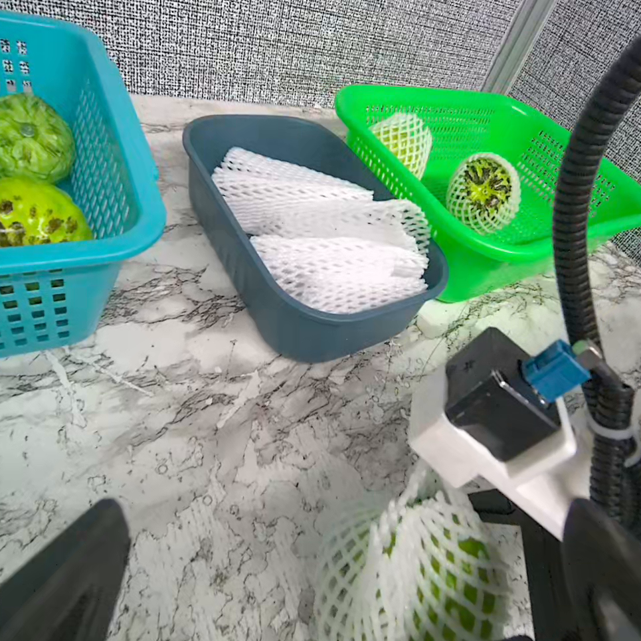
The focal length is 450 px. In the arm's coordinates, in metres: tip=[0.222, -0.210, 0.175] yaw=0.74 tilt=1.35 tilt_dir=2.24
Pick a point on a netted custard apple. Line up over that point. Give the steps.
Netted custard apple: pixel (408, 579)
Spot straight below the gripper: below the picture
Error right in the picture ≈ 0.063 m
Error up in the picture ≈ 0.021 m
Picture right, in the arm's axes = (cos(yaw), sin(yaw)) = (cos(0.74), sin(0.74)) = (0.738, 0.674)
Picture up, in the arm's axes = (-sin(yaw), cos(yaw)) = (-0.674, 0.738)
Move = error right * picture right + error up * picture up = 0.063 * (0.738, 0.674) + 0.021 * (-0.674, 0.738) = (0.032, 0.058) m
New position = tip + move = (0.222, -0.210) + (0.032, 0.058) = (0.254, -0.152) m
Length of the move = sqrt(0.032^2 + 0.058^2) = 0.066 m
Already lined up (within 0.02 m)? 0.066 >= 0.02, so no
